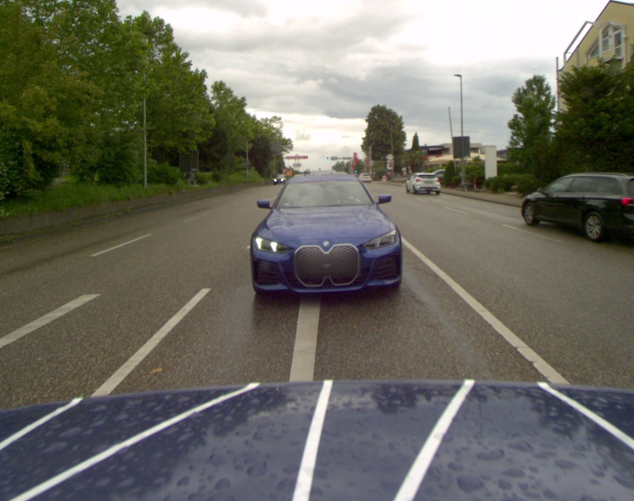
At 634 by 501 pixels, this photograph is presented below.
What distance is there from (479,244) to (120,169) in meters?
17.4

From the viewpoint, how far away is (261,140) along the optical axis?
212 ft

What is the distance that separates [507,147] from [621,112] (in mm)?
30326

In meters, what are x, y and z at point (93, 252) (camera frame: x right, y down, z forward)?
(-5.20, -0.02, 10.14)

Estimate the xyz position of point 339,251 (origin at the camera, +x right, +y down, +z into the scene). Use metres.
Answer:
(0.26, -0.01, 4.68)

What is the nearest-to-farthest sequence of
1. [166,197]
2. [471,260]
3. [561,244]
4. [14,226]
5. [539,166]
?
[471,260], [561,244], [14,226], [539,166], [166,197]

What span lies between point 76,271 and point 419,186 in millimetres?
21705

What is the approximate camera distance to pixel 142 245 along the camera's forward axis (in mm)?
10544

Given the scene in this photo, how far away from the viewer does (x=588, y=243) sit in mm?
9251

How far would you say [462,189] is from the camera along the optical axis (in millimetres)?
30634

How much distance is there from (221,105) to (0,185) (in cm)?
3482

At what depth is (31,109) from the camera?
13398 millimetres

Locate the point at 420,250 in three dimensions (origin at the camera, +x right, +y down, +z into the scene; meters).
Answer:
(2.09, -0.03, 8.47)

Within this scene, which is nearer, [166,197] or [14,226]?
[14,226]

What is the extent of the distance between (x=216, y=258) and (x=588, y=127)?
15766mm

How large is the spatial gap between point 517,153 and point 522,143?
1191mm

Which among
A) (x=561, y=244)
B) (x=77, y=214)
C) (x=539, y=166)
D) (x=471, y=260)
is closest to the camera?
(x=471, y=260)

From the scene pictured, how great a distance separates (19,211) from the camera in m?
12.4

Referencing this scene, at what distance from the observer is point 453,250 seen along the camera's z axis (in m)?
8.53

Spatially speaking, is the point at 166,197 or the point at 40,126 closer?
the point at 40,126

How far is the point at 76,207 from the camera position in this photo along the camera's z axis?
1499 centimetres

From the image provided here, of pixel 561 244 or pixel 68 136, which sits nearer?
pixel 561 244

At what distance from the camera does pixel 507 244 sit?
30.0 ft
